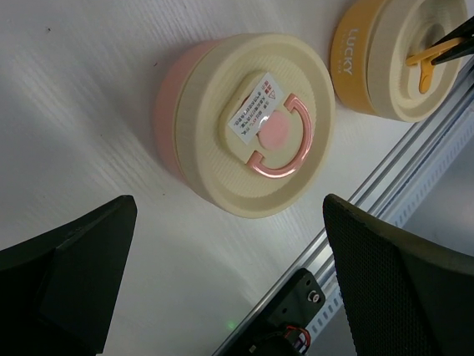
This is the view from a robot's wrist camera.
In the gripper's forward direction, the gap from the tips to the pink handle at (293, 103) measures 0.081 m.
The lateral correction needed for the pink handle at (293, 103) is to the right.
